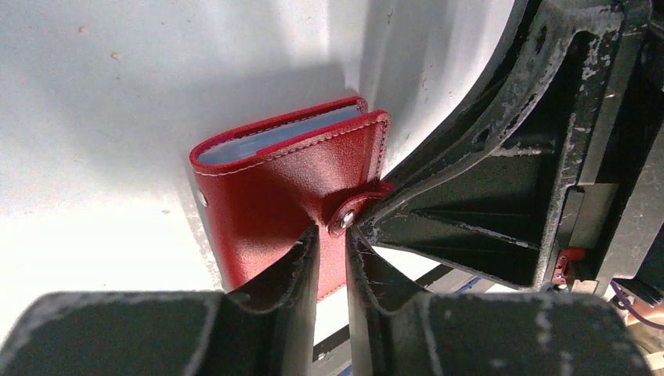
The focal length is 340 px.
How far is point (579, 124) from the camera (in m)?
0.09
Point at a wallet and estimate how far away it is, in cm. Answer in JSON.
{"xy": [286, 170], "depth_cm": 12.5}
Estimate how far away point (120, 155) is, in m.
0.10
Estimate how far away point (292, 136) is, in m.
0.13
